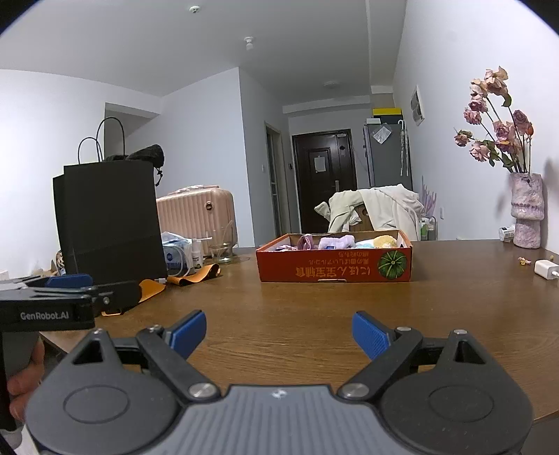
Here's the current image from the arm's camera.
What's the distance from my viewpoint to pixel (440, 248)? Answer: 2.2 feet
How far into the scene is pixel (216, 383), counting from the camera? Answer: 0.8 feet
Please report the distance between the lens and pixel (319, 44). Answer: 7.4 feet
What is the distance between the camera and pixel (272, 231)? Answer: 12.7 feet
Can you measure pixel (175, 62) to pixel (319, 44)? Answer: 5.6 feet
